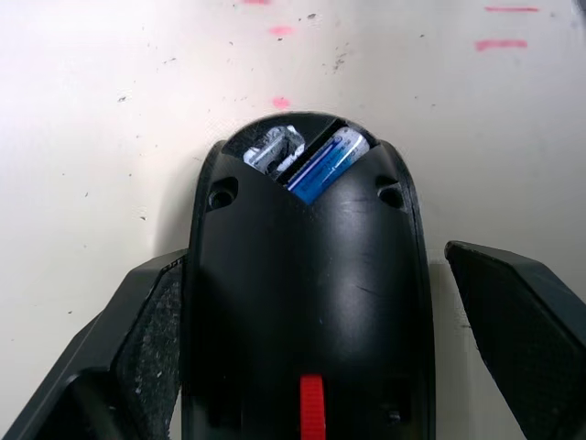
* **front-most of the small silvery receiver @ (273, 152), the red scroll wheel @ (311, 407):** the red scroll wheel
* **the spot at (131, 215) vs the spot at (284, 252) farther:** the spot at (131, 215)
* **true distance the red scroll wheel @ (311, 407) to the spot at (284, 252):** 3 cm
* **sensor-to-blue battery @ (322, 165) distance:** 10 cm
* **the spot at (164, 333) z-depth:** 7 cm
